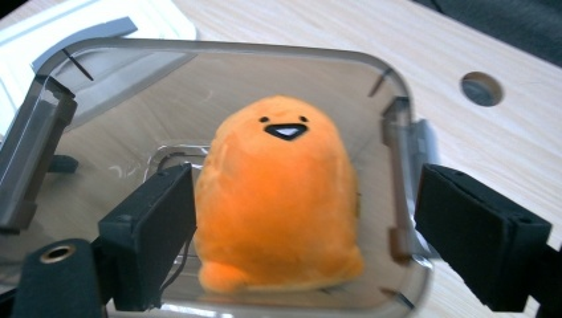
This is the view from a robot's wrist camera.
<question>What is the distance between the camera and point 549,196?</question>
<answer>About 29.1 cm.</answer>
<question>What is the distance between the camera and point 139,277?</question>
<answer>About 6.4 cm.</answer>
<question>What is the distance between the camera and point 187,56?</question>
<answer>About 19.3 cm.</answer>
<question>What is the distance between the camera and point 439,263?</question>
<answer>About 26.5 cm.</answer>
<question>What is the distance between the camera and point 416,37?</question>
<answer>About 36.8 cm.</answer>
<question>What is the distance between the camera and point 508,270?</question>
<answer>About 6.5 cm.</answer>
